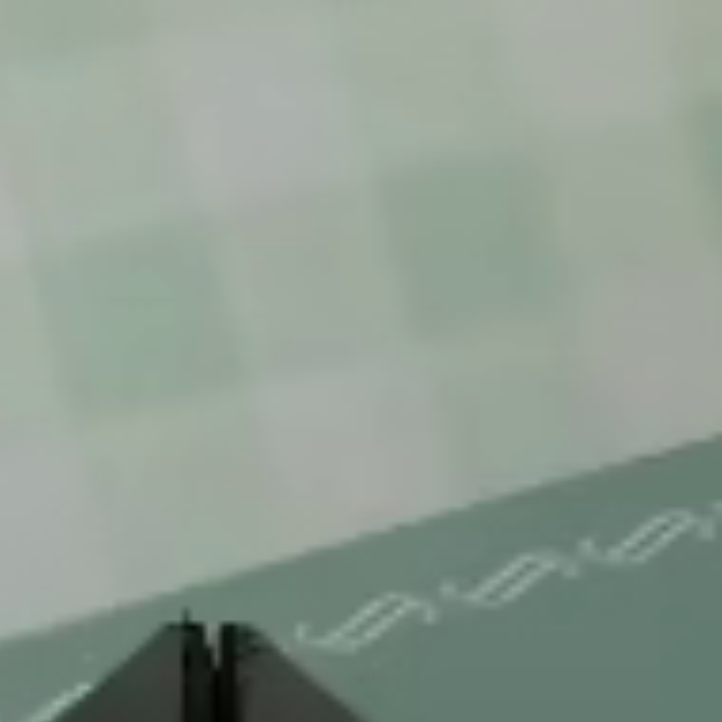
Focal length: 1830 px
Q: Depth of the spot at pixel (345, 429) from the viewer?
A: Estimated at 39.8 cm.
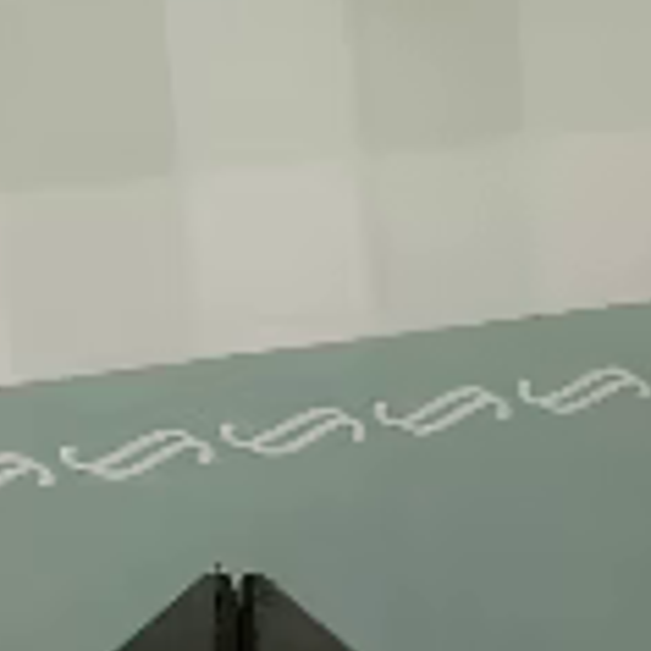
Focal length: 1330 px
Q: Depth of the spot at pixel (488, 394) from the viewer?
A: Estimated at 30.1 cm.
